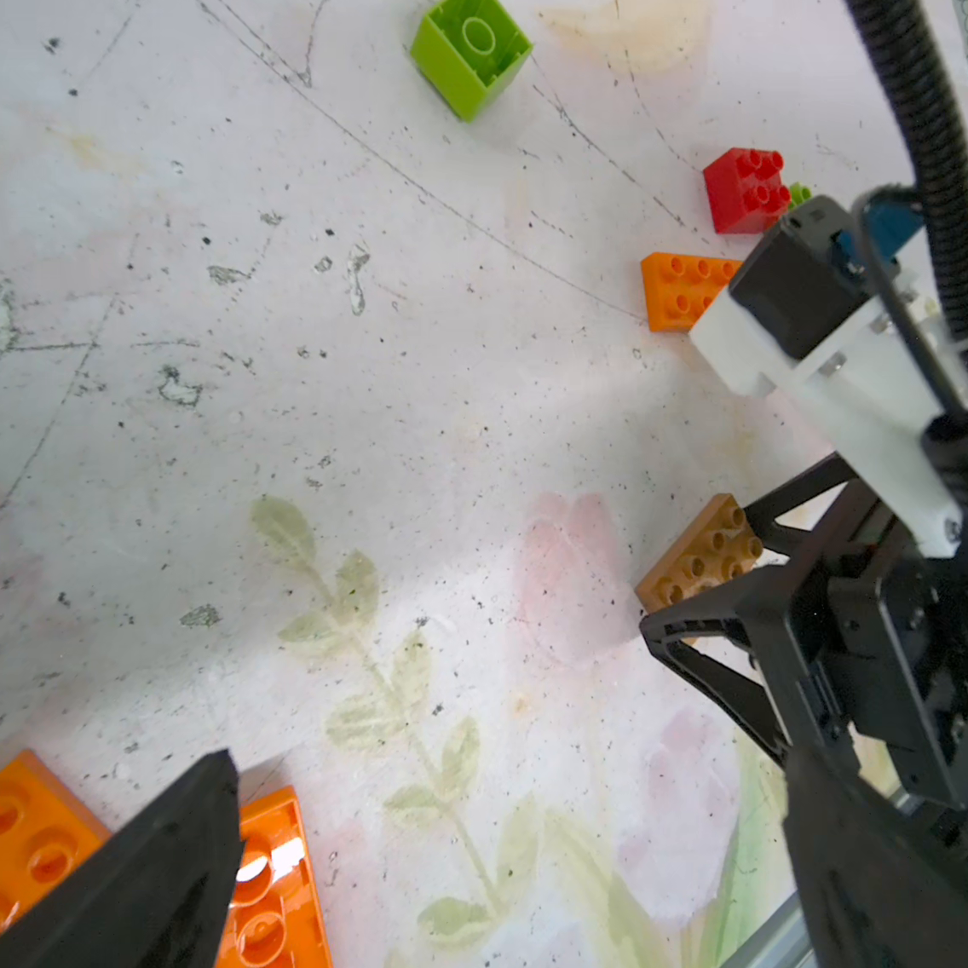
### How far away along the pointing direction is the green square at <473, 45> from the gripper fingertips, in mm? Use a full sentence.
To be level with the green square at <473, 45>, the gripper must still advance 189mm.

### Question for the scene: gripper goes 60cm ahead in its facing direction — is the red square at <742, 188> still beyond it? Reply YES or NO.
NO

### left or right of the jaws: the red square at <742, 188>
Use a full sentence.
From the hand's current position, the red square at <742, 188> is to the right.

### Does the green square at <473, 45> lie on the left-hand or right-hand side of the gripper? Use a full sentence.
For alignment with the green square at <473, 45>, the direction of travel is left.

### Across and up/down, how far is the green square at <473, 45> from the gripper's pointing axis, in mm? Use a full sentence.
To center the green square at <473, 45> on the tool axis, the gripper moves 15mm left and 120mm up.

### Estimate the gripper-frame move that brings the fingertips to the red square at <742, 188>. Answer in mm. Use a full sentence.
The TCP reaches the red square at <742, 188> after a tool-frame translation of 109mm right, 72mm up and 238mm forward.

